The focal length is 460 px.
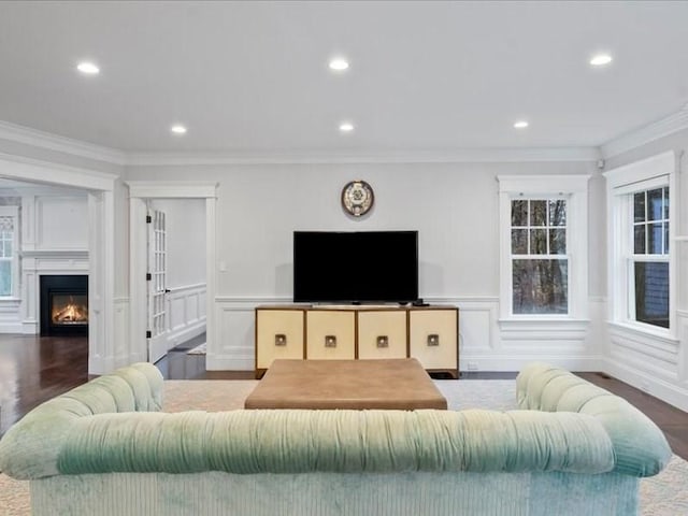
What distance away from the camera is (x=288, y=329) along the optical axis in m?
4.98

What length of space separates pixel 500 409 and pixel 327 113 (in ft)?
9.64

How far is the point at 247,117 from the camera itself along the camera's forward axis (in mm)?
4027

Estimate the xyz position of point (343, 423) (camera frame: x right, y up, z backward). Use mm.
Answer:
(-2, -504, -1389)

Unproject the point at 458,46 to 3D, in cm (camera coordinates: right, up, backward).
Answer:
(67, 123, -265)

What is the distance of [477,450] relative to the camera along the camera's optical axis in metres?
1.34

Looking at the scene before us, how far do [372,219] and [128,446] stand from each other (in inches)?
167

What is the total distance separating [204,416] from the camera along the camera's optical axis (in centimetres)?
145

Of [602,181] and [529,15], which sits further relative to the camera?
[602,181]

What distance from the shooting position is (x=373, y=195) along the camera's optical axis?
536cm

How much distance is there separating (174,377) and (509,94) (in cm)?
439

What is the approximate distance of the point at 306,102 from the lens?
3.62m

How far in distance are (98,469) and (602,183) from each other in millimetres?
5544

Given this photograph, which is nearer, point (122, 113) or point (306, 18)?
point (306, 18)

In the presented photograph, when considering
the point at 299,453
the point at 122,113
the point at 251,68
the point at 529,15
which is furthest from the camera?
the point at 122,113

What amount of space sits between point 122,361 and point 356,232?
125 inches

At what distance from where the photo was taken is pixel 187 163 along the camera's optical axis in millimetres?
5430

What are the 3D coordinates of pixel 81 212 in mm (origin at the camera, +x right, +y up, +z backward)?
(-4616, 802, -7992)

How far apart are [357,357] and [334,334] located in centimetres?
34

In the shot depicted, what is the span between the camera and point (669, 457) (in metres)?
1.37

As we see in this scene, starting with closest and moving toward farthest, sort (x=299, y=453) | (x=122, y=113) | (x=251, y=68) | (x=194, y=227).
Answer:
(x=299, y=453), (x=251, y=68), (x=122, y=113), (x=194, y=227)

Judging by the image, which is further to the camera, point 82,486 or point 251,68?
point 251,68

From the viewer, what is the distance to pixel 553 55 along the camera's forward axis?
9.09 feet
